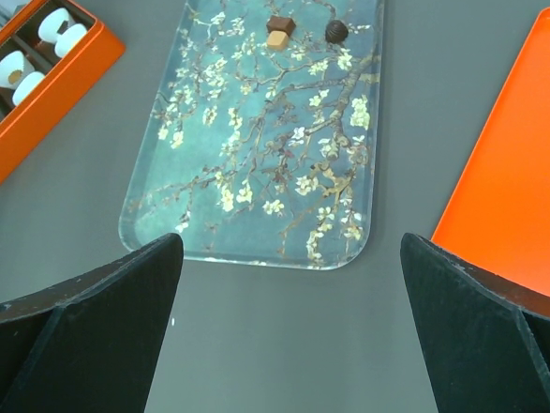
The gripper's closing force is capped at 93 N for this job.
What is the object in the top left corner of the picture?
It is an orange box with a dark, divided interior holding small white items that look like cups.
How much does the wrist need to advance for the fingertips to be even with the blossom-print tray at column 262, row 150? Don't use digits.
ten inches
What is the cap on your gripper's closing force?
93 N
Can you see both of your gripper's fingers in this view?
Yes, one dark finger shows at the lower left and the other at the lower right.
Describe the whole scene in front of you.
I am looking down at a grey surface with a blue-green tray in the middle, decorated with pale blossoms and branches. A few small brown, tan and dark items sit near the top of the tray. An orange box holding white items is at the upper left, and a flat orange object is at the right.
